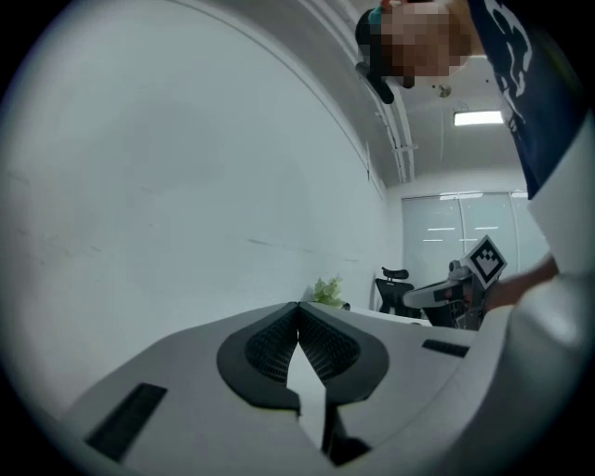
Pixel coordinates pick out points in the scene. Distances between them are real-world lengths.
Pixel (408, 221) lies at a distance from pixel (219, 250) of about 2879 mm.
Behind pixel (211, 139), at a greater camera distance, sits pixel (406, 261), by 1716 mm.
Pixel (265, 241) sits 473 mm from the camera.
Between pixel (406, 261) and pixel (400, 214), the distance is 872 mm.
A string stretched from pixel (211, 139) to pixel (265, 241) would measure 364 mm.
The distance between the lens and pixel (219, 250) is 360 mm.
